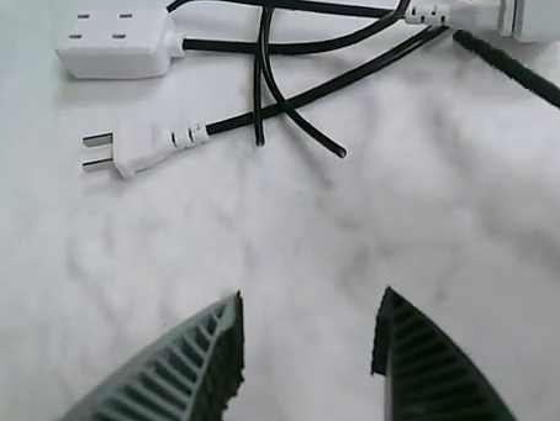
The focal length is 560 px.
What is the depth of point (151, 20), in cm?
24.4
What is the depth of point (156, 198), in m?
0.22
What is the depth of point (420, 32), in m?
0.22
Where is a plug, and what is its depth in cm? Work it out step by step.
Location: (109, 46)
Edges: (58, 47), (181, 42)
Apparent span = sqrt((181 - 58)**2 + (47 - 42)**2) = 123 px
Actual span ~ 5.4 cm
Depth = focal length * actual span / apparent span = 560 * 5.4 / 123 = 24.6 cm
